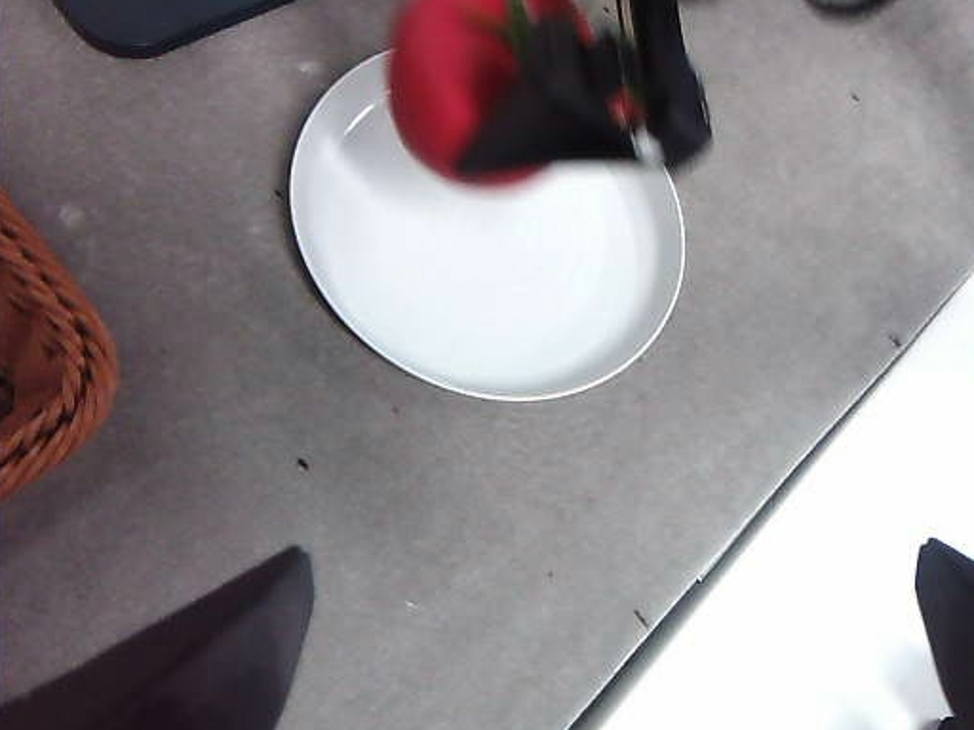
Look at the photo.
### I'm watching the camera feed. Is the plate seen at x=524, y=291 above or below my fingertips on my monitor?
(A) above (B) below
(A) above

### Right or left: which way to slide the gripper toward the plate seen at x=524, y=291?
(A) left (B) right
(A) left

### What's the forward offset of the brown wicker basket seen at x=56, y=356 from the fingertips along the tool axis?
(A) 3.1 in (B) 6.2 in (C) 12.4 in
(B) 6.2 in

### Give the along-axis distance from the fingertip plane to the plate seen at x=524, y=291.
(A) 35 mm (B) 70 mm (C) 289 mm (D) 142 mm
(C) 289 mm

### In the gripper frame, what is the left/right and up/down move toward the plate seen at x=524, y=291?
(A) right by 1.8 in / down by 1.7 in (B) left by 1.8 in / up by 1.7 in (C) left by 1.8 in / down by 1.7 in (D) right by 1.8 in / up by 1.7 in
(C) left by 1.8 in / down by 1.7 in

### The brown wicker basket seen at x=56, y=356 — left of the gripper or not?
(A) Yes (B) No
(A) Yes

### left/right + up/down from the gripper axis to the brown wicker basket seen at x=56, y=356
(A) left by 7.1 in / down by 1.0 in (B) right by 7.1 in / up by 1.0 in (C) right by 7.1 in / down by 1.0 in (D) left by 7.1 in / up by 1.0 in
(A) left by 7.1 in / down by 1.0 in

